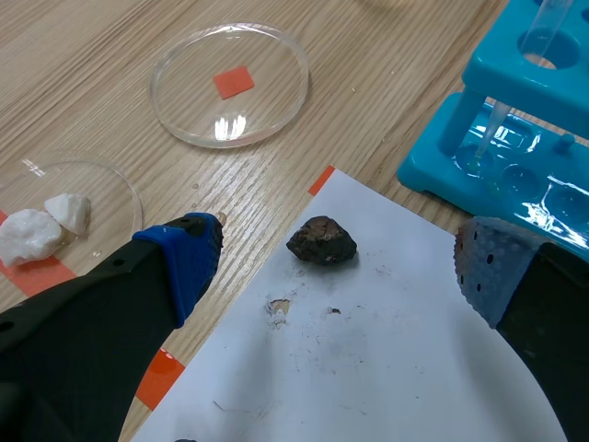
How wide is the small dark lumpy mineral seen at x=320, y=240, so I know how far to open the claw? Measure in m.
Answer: It's about 0.025 m across.
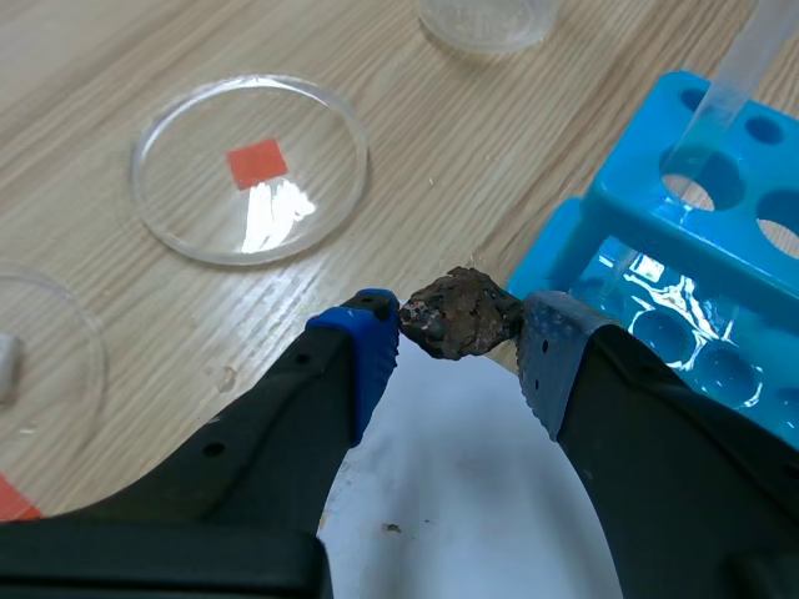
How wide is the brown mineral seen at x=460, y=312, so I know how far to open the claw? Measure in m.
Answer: It's about 0.027 m across.
